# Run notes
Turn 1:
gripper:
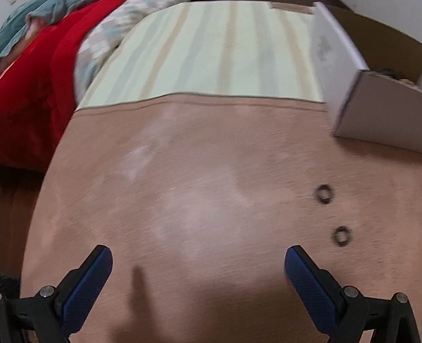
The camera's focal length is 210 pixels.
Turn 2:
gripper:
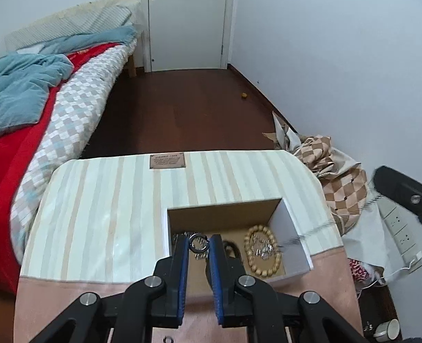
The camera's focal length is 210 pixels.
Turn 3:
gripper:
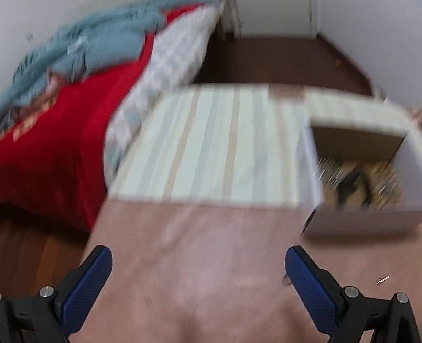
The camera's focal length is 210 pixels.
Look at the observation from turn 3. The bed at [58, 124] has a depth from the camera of fifteen inches.
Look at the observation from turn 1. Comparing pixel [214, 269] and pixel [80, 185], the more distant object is pixel [80, 185].
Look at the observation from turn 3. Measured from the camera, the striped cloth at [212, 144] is thirteen inches away.
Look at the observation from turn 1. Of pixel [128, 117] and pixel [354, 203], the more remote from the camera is pixel [128, 117].
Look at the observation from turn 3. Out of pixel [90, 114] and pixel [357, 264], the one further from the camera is pixel [90, 114].
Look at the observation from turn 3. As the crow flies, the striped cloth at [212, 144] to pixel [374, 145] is ten inches.
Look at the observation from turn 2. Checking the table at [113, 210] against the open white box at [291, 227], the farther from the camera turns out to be the table.
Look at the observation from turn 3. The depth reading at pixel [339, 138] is ten inches.
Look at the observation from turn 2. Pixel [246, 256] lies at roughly twelve inches from the camera.
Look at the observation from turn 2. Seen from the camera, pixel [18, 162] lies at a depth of thirteen inches.
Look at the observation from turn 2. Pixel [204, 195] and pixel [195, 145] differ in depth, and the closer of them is pixel [204, 195].
